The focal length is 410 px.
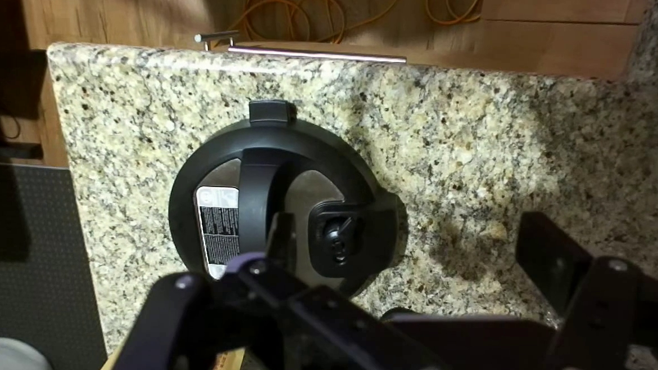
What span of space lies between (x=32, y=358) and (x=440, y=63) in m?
1.715

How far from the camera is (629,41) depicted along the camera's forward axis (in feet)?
1.361

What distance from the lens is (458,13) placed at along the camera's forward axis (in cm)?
113.0

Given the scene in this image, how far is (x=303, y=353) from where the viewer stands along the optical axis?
9.7 centimetres

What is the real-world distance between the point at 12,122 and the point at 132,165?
121.2 cm

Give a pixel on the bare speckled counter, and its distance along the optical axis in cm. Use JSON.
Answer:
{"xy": [454, 138], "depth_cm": 40.3}

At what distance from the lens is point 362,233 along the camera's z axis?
0.393m

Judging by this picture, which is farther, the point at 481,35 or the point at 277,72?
the point at 481,35

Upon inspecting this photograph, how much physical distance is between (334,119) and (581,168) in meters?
0.247

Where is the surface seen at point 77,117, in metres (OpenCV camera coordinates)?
(-0.260, -0.070, 0.430)

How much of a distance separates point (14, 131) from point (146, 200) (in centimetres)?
121.4

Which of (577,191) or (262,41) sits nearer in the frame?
(577,191)

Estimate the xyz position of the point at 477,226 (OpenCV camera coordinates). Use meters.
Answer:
(0.158, 0.044, 0.436)

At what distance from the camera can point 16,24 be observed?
124.5 centimetres

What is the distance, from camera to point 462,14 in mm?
1129

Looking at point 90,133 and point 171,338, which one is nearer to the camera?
point 171,338

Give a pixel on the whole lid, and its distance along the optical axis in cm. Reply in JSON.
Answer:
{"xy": [226, 138], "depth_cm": 39.0}

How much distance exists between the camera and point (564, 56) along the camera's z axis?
546mm

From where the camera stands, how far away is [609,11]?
46.9 cm
